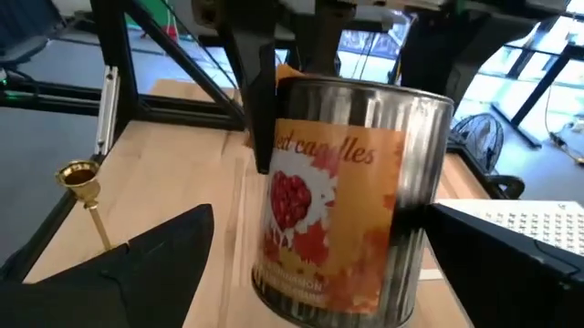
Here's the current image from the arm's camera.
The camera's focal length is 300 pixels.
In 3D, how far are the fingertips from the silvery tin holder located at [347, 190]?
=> 1.4 cm.
